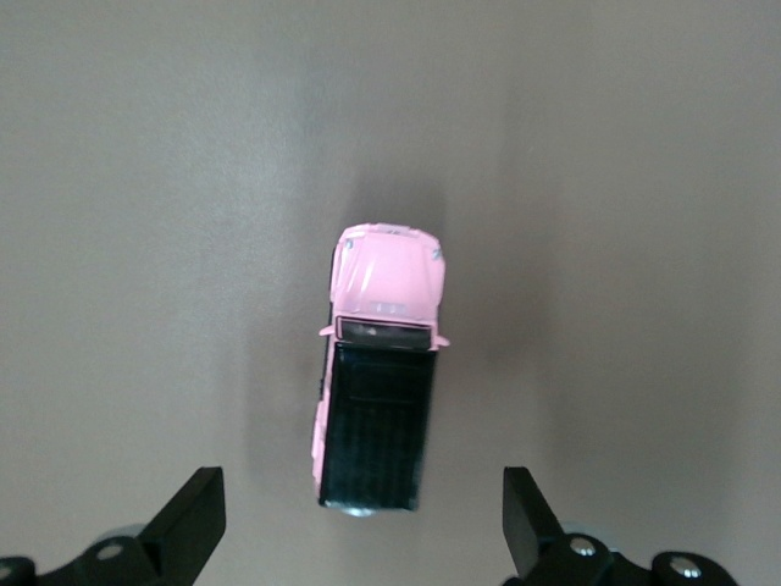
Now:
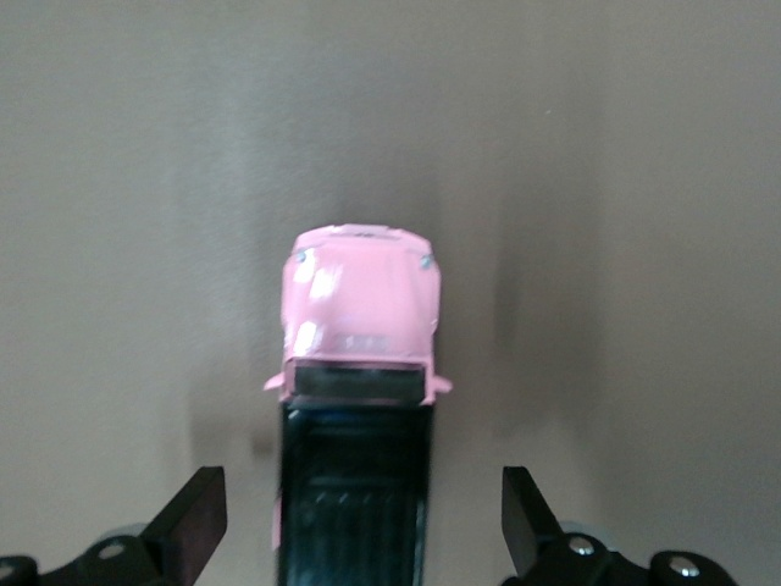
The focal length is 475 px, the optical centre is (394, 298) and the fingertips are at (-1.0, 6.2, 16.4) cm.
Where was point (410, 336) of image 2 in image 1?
[422, 306]
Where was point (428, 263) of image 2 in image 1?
[438, 255]
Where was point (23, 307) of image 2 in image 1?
[128, 268]
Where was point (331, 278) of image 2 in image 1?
[369, 262]
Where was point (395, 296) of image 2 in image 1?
[414, 277]
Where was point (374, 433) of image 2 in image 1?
[394, 368]
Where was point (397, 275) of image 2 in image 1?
[415, 263]
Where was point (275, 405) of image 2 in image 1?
[325, 347]
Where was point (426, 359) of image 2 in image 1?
[432, 323]
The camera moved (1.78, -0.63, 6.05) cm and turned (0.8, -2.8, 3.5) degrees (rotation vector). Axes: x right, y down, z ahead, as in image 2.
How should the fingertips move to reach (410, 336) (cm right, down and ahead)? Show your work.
In image 1: (422, 306)
Lens distortion: small
Corrected for the turn = (422, 306) rotated by (-0.8, 2.8, -3.5) degrees = (446, 310)
Parallax in x = 446 - 410 = 36 px
Pixels from centre = 446 - 394 = 52 px
Depth = (focal length · move right - pixels from centre · move ahead) / parallax = (475 · 1.78 - 52 · 6.05) / 36 = (845.5 - 314.6) / 36 = 530.9 / 36 = 14.7 cm
Right of the camera = (x - centre x) · depth / focal length = (410 - 394) · 14.7 / 475 = 0.5 cm
Down from the camera = (y - centre y) · depth / focal length = (336 - 298) · 14.7 / 475 = 1.2 cm
Offset = (right, down, depth) - fingertips = (0.5, 1.2, 14.7) - (-1.0, 6.2, 16.4) = (1.5, -5.0, -1.7) cm
If I closed now, would that point be between the fingertips? no
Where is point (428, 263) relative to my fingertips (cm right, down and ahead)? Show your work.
In image 1: (438, 255)
Lens distortion: small
Corrected for the turn = (438, 255) rotated by (-0.8, 2.8, -3.5) degrees = (459, 258)
Parallax in x = 459 - 428 = 31 px
Pixels from centre = 459 - 394 = 65 px
Depth = (focal length · move right - pixels from centre · move ahead) / parallax = (475 · 1.78 - 65 · 6.05) / 31 = (845.5 - 393.25) / 31 = 452.25 / 31 = 14.6 cm
Right of the camera = (x - centre x) · depth / focal length = (428 - 394) · 14.6 / 475 = 1.0 cm
Down from the camera = (y - centre y) · depth / focal length = (263 - 298) · 14.6 / 475 = -1.1 cm
Offset = (right, down, depth) - fingertips = (1.0, -1.1, 14.6) - (-1.0, 6.2, 16.4) = (2.0, -7.3, -1.8) cm
If I closed now, would that point be between the fingertips? no
